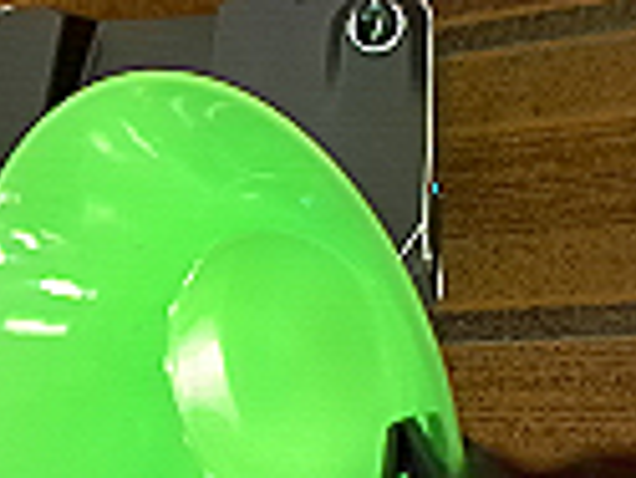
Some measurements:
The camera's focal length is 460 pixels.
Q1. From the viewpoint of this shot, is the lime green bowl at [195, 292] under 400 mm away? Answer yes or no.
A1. yes

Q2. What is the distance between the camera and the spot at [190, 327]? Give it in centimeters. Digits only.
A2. 19

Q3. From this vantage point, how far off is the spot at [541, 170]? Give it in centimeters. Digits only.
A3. 64

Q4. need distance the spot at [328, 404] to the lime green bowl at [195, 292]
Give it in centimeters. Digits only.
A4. 7

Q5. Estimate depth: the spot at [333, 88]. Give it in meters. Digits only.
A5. 0.46

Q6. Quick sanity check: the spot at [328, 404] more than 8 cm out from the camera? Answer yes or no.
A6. yes

